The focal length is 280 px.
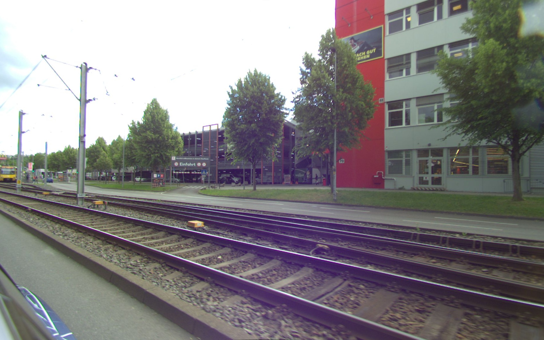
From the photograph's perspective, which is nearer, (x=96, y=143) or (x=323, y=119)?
(x=323, y=119)

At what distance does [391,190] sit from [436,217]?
325 inches

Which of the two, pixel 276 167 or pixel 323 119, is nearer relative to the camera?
pixel 323 119

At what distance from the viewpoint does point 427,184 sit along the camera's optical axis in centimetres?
2700

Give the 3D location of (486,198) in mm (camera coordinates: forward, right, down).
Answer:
(16792, 12988, 1713)

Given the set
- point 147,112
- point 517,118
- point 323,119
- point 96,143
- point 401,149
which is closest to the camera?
point 517,118

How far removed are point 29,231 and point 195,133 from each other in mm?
55304

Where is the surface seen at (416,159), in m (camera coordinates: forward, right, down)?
(25.22, 13.27, -0.83)

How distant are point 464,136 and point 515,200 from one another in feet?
16.8

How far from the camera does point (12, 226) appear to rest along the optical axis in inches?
330

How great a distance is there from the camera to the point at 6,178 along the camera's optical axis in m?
59.6

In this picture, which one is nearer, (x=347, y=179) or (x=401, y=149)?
(x=401, y=149)

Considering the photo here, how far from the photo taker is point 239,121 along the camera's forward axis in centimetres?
2659

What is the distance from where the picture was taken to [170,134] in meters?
41.1

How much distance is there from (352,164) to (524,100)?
1557 cm

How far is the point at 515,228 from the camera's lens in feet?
31.3

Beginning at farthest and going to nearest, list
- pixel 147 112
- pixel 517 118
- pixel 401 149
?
pixel 147 112 → pixel 401 149 → pixel 517 118

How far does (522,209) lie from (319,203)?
442 inches

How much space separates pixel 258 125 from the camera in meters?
27.0

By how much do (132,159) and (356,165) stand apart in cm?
3146

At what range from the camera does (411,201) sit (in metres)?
18.3

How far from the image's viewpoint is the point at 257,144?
1040 inches

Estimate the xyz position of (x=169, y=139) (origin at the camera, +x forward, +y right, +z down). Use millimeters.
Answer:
(40794, -14276, -4180)
